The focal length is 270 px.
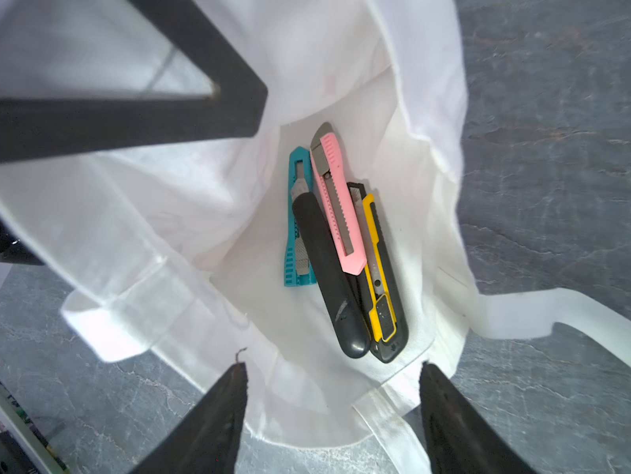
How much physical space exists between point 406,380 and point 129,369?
0.311 metres

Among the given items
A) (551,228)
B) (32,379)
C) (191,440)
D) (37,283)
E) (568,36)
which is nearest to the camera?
(191,440)

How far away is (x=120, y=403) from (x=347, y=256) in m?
0.311

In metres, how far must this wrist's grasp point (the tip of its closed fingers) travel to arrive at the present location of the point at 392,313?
0.133

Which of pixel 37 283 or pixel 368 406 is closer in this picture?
pixel 368 406

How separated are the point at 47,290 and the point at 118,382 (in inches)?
7.45

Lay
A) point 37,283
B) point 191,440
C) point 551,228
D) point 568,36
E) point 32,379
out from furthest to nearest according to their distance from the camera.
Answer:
point 37,283 → point 32,379 → point 568,36 → point 551,228 → point 191,440

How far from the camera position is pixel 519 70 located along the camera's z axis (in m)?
0.239

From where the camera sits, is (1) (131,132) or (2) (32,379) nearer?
(1) (131,132)

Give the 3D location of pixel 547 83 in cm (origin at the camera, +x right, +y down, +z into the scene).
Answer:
(21.3, -13.1, 22.8)

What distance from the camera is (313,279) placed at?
258 mm

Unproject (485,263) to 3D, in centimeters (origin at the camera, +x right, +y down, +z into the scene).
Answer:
(14.5, 2.1, 21.8)

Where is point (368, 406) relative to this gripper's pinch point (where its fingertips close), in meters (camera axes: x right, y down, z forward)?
(0.039, 0.083, 0.126)

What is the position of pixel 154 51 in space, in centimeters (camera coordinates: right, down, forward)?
(-3.7, -4.0, 6.3)

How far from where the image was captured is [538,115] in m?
0.225

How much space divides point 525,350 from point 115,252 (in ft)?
0.865

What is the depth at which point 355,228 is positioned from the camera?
0.742 ft

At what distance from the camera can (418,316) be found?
0.224 metres

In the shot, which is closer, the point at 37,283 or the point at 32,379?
the point at 32,379

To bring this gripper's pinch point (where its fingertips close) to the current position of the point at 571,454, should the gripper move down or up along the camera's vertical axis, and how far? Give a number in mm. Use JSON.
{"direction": "down", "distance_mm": 93}

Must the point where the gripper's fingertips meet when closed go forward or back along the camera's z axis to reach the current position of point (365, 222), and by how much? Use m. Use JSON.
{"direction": "forward", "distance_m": 0.147}

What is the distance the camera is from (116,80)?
6.2 centimetres

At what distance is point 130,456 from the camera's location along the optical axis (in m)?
0.300

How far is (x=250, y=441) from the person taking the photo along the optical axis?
0.257 m

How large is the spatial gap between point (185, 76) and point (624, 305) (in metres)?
0.294

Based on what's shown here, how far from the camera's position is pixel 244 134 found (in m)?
0.081

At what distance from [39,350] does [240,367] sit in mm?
461
